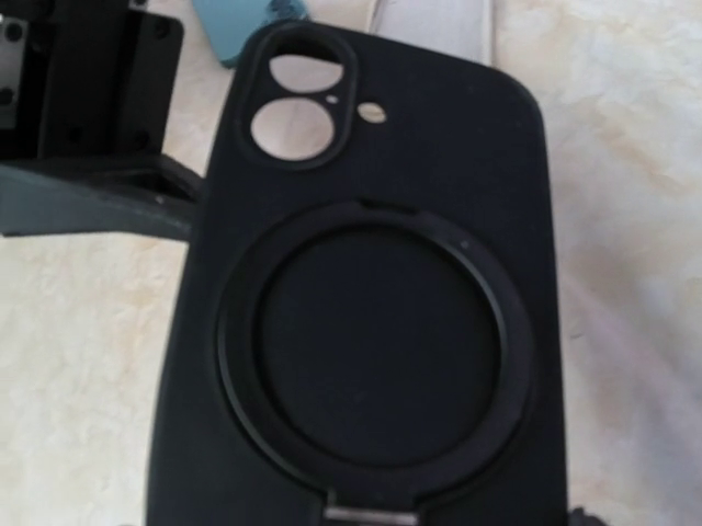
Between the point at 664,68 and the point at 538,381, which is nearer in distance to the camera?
the point at 538,381

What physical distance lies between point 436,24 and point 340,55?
227mm

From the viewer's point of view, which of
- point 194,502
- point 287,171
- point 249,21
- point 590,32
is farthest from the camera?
point 249,21

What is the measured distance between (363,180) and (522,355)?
0.147 ft

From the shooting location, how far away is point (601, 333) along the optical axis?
207mm

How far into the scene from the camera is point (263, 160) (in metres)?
0.11

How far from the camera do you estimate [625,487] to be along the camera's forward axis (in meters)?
0.18

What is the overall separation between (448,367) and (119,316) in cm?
24.2

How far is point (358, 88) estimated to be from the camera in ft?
0.39

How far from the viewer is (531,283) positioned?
10.7 centimetres

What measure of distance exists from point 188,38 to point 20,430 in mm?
304

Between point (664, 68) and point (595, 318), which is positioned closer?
point (595, 318)

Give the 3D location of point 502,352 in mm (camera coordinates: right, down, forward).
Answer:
(28, 16, 96)

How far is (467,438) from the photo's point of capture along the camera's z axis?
0.09m

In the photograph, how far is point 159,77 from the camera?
7.08 inches

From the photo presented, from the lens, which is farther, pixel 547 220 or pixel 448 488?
pixel 547 220

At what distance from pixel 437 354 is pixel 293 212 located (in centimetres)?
3.8

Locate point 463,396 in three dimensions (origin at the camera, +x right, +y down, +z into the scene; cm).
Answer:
(2.0, 2.3, 9.4)

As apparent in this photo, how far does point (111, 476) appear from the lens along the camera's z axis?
0.24m

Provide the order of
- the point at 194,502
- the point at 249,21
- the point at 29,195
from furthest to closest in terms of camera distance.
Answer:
1. the point at 249,21
2. the point at 29,195
3. the point at 194,502

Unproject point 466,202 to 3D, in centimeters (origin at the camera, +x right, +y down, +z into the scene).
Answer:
(2.5, -1.2, 11.2)

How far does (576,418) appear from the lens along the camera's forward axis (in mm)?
195

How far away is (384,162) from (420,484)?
0.06 meters
